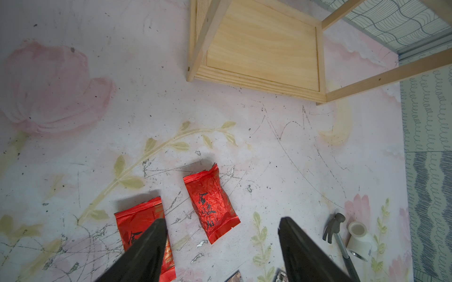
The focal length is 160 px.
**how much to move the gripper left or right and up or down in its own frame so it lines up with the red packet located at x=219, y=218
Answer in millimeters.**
left by 6 millimetres, down by 114 millimetres

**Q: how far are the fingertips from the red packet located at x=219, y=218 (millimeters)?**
147 millimetres

